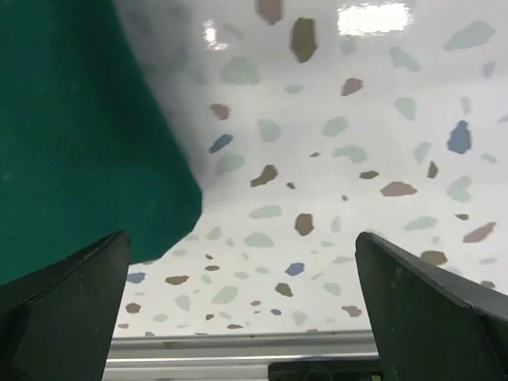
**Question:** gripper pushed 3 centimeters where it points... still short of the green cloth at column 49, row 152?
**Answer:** Yes

